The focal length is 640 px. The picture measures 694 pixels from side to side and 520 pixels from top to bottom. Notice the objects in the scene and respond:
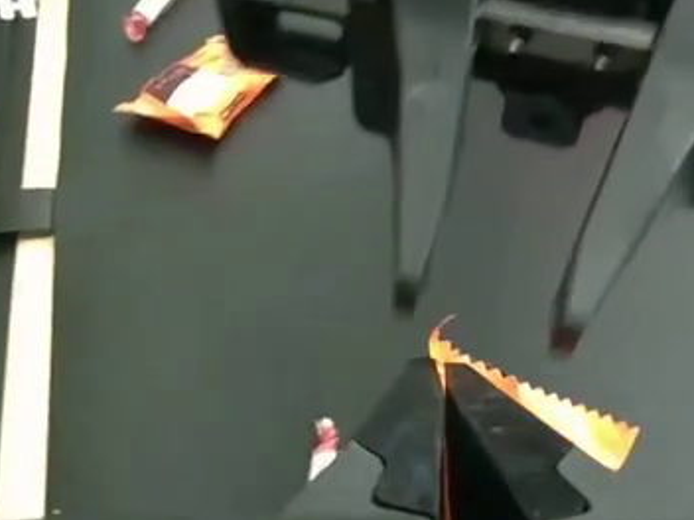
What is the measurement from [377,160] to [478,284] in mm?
88

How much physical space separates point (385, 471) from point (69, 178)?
0.988 ft

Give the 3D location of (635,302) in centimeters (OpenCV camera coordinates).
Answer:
(13.5, 2.0, 29.0)

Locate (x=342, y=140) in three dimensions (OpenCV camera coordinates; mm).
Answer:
(-2, -63, 343)

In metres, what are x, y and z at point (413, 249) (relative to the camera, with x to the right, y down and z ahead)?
(0.011, -0.002, 0.108)

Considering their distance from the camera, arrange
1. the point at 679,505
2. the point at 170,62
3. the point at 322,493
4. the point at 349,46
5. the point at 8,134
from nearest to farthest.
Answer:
the point at 322,493 < the point at 349,46 < the point at 679,505 < the point at 8,134 < the point at 170,62

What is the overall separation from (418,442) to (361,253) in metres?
0.23

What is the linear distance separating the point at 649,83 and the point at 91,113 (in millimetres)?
306

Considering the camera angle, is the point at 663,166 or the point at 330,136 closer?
the point at 663,166

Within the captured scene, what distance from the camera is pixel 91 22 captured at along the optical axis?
39.1cm

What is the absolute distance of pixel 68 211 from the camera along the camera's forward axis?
0.31 meters

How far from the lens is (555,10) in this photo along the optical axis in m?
0.15

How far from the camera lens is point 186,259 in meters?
0.30

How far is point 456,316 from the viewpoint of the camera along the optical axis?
28.5cm

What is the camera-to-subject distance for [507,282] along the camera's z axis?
296 millimetres

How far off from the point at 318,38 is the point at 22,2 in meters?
0.30

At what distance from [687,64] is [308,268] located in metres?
0.20

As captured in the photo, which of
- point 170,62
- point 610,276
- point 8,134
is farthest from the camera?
point 170,62

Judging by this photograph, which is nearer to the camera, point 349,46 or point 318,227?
point 349,46

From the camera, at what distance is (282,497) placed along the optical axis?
24.1 centimetres

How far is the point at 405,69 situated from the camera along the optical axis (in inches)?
4.89

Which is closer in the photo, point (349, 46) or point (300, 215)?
point (349, 46)

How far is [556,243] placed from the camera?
308mm
